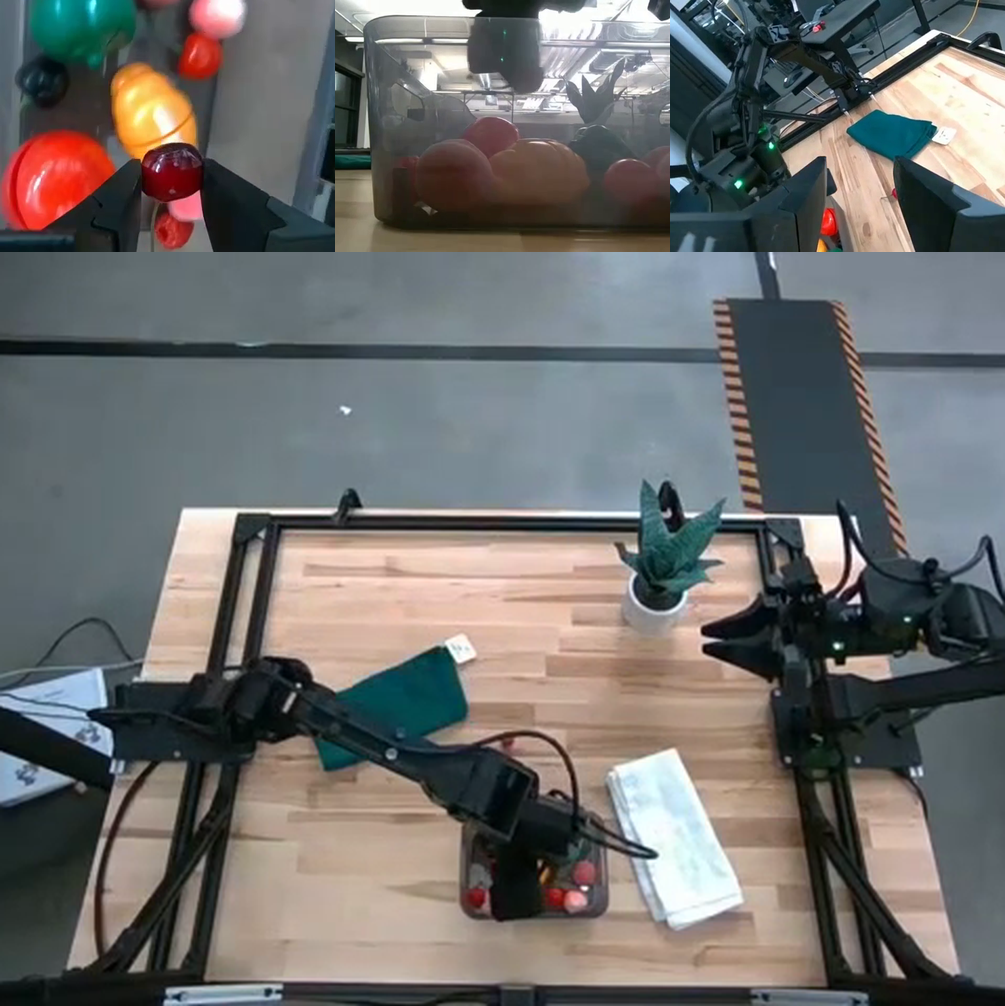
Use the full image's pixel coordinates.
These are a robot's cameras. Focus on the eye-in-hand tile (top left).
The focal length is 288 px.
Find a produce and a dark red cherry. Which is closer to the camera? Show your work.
Produce: pixel (149, 110), depth ≈ 14.9 cm
Dark red cherry: pixel (172, 172), depth ≈ 9.8 cm
Depths: 9.8 < 14.9
Closer: dark red cherry
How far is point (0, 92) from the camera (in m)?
0.16
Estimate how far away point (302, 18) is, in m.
0.21
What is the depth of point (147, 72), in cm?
15.8
